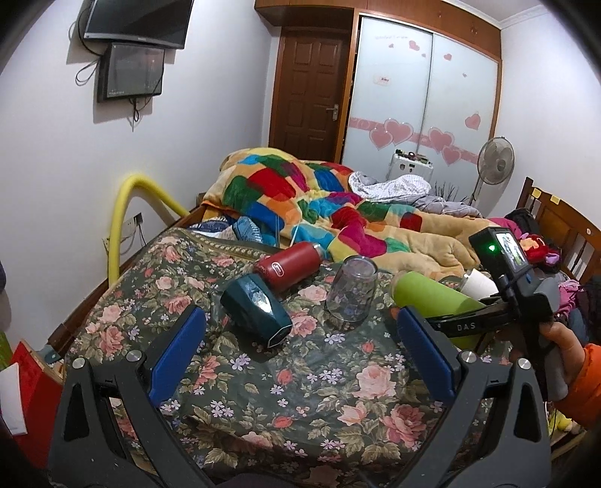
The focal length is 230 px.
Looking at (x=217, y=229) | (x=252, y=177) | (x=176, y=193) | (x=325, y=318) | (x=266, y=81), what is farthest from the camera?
(x=266, y=81)

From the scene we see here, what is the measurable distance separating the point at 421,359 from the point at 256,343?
0.261 metres

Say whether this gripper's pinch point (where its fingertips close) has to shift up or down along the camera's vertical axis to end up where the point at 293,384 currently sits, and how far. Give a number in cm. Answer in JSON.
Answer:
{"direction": "down", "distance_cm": 14.5}

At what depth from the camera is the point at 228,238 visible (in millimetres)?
706

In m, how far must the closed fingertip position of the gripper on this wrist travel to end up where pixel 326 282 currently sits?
0.293

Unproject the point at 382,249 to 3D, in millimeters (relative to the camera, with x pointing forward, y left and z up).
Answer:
(697, -257, -25)

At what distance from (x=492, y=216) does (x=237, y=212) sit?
218.9 cm

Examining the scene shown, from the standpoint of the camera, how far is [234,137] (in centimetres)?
212.8

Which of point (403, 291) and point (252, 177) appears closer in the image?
point (403, 291)

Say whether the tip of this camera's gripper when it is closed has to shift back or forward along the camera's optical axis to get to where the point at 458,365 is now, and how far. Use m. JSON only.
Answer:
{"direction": "back", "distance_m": 0.069}

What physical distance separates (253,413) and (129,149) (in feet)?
4.352

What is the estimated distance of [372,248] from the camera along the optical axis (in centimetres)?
69.0

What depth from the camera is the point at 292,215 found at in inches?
29.16

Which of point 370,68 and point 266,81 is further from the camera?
point 266,81

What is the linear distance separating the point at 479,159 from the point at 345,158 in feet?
4.180

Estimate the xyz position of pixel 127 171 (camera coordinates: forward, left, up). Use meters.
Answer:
(0.949, 0.946, 0.383)

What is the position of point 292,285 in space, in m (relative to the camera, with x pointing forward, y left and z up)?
(0.381, 0.015, -0.072)

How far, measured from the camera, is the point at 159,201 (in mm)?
1289

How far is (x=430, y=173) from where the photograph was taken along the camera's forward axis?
1678 mm

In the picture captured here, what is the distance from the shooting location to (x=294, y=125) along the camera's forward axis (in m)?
2.645

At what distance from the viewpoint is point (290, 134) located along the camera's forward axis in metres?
2.716

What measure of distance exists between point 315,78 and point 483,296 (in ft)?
9.378

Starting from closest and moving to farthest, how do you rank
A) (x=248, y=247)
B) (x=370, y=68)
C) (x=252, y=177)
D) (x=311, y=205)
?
(x=248, y=247) < (x=252, y=177) < (x=311, y=205) < (x=370, y=68)

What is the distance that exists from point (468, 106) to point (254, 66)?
7.507ft

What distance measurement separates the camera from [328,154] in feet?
8.945

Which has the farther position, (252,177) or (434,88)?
(434,88)

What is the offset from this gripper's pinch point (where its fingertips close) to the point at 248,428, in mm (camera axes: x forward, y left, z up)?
(64, 60, -178)
